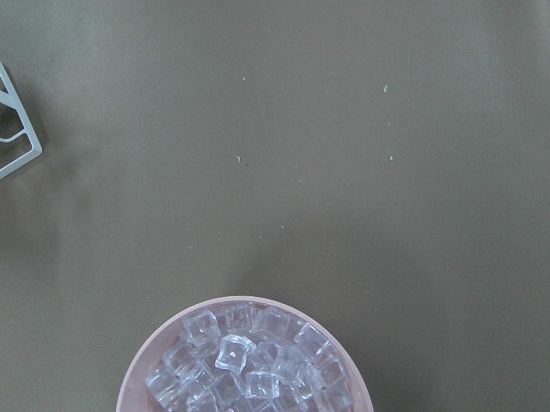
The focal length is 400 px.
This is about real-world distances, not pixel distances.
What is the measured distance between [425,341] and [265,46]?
338 mm

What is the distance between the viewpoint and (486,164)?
0.384 meters

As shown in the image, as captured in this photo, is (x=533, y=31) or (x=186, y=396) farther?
(x=533, y=31)

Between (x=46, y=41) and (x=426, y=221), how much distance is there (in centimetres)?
46.6

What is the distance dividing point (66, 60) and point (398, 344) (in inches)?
18.51

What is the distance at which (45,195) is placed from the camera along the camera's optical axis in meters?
0.442

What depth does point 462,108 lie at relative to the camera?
39.3cm

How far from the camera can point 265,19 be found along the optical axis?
1.408 feet

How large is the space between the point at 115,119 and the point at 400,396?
16.01 inches

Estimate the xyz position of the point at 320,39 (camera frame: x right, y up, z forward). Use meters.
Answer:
(0.047, 0.178, 0.419)

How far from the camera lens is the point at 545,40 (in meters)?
0.389

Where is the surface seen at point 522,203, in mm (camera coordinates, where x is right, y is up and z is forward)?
(234, 4, 376)

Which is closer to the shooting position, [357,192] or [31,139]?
[357,192]

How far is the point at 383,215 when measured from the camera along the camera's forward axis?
39.2 cm

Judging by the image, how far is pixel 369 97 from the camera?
0.406 m

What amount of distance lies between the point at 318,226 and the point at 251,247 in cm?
7.1

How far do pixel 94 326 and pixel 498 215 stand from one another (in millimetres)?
419

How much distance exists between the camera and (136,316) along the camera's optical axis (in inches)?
16.33

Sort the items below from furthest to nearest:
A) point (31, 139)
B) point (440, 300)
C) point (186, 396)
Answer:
point (31, 139), point (440, 300), point (186, 396)

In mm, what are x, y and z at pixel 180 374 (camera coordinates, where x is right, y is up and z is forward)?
(-81, -143, 342)

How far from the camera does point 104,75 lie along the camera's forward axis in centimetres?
44.7

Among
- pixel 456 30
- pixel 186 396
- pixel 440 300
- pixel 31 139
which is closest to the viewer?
pixel 186 396

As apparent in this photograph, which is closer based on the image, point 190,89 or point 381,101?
point 381,101
